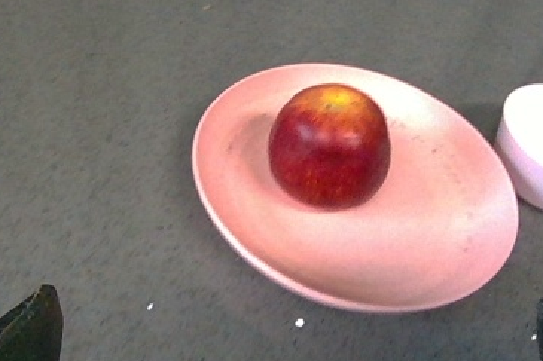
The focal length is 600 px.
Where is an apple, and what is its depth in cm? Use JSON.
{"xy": [328, 141], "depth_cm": 35.4}
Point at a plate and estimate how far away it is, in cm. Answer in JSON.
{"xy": [435, 233], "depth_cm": 39.5}
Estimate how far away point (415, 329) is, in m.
0.344
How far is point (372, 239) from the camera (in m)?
0.385
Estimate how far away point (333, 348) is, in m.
0.329
